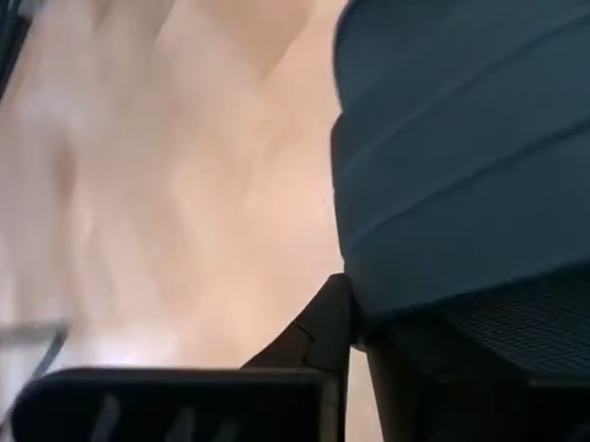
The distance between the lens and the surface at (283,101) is 207 millimetres.
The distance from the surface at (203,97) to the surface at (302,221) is 120 millimetres.
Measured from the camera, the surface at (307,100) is 196 millimetres away.
